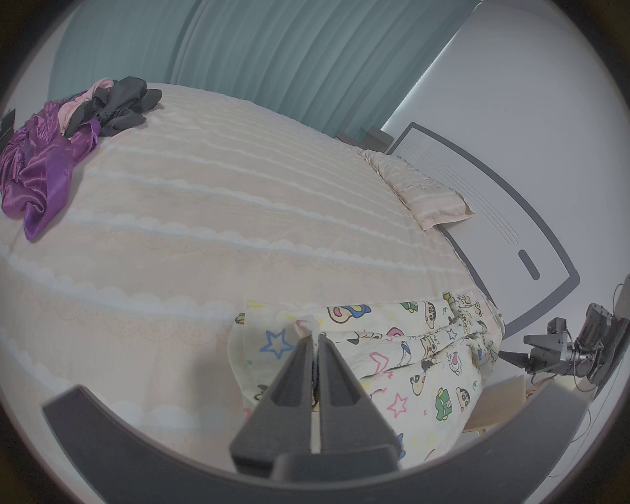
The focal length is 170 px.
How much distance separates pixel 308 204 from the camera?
27.9cm

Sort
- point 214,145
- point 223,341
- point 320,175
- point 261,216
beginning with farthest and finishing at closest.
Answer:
point 320,175
point 214,145
point 261,216
point 223,341

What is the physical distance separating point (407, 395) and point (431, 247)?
0.519 m

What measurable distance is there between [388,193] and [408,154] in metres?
0.728

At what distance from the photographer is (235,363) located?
9.5 centimetres

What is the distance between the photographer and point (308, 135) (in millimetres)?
717

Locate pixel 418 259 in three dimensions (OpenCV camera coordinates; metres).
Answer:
(0.251, 0.018, 0.372)

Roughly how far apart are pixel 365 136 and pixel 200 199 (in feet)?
5.552

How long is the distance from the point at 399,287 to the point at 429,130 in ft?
4.316

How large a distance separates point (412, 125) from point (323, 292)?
1534mm

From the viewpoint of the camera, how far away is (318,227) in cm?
24.9

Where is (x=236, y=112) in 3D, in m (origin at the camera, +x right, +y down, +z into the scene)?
(-0.292, -0.522, 0.490)

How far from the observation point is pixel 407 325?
0.655 ft

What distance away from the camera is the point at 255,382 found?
0.091 meters

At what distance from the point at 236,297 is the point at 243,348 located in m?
0.044

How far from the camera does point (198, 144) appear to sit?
24.2 centimetres

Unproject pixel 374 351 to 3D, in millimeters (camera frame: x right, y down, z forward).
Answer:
(52, 86, 130)

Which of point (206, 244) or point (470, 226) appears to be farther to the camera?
point (470, 226)

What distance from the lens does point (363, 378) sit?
0.382ft

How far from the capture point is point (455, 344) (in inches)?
8.05

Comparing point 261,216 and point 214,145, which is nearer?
point 261,216

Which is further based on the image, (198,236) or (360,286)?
(360,286)

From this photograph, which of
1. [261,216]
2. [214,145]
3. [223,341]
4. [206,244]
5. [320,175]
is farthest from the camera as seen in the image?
[320,175]
